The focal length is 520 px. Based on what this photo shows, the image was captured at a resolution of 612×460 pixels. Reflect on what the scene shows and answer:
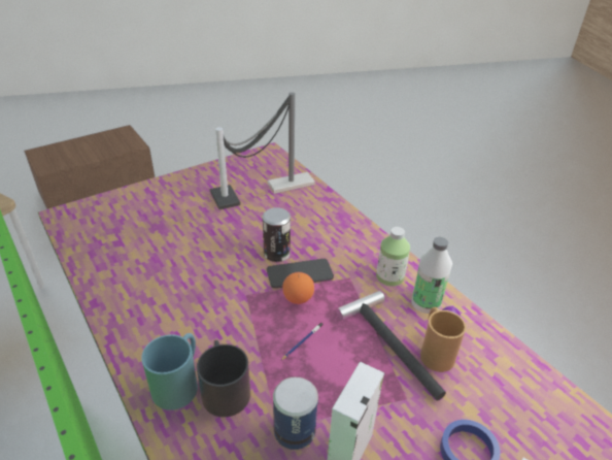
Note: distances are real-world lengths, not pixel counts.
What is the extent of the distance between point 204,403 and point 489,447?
506 millimetres

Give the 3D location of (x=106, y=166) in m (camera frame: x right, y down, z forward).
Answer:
(-1.045, -0.331, 2.735)

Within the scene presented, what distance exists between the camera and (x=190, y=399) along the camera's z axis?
959 mm

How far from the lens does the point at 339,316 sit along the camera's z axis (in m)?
1.130

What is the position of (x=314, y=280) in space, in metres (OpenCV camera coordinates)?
(0.020, 0.117, 1.215)

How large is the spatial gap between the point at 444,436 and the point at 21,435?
1537 millimetres

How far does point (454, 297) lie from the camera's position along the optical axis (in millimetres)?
1194

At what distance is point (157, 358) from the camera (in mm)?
967

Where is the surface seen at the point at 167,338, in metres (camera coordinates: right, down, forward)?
(-0.253, 0.199, 0.952)

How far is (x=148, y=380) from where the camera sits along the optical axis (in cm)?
91.3

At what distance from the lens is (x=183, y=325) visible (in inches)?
43.62

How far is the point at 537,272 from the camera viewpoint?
2493mm

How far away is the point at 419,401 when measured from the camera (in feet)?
3.206

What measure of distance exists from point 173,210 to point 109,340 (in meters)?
0.453

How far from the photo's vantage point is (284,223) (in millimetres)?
1202

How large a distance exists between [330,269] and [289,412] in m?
0.465

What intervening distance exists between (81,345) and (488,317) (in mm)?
1625

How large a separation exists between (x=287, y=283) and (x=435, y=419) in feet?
1.321
